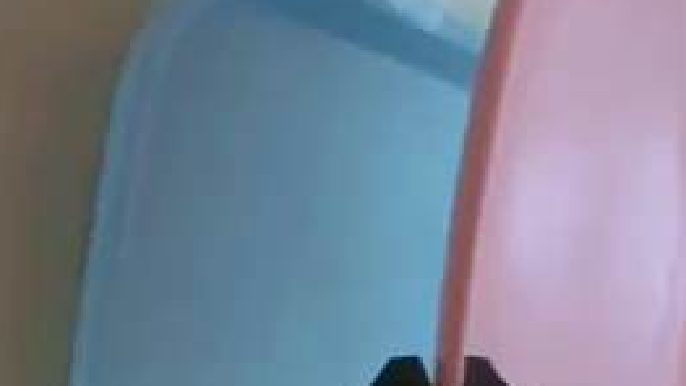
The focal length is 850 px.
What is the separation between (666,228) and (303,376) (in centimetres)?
19.5

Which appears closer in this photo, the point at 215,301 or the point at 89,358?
the point at 89,358

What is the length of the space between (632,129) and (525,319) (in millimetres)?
50

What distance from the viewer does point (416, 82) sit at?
1.250 feet

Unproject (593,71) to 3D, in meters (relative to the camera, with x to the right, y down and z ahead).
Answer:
(0.047, -0.022, 0.159)

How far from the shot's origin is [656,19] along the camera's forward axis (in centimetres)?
17.3

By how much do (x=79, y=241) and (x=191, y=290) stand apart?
0.052 m

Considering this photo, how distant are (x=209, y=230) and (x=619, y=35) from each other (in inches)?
6.19

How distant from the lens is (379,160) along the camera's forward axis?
1.202 ft

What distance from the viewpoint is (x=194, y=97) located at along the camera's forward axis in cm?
26.0

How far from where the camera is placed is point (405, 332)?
423 millimetres

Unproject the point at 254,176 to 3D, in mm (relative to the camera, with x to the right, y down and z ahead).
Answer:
(-30, -6, 293)

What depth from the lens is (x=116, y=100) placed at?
0.716ft

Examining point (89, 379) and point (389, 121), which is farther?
point (389, 121)

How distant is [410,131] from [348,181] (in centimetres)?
5.3

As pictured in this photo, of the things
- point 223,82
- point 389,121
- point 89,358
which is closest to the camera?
point 89,358

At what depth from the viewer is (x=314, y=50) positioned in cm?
30.9

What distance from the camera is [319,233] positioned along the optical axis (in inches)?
13.24

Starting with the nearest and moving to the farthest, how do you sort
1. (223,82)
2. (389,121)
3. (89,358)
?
(89,358), (223,82), (389,121)

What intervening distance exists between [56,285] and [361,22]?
0.507 feet

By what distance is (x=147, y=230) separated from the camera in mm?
254

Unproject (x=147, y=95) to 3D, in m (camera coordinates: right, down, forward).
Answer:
(-0.055, -0.027, 0.239)
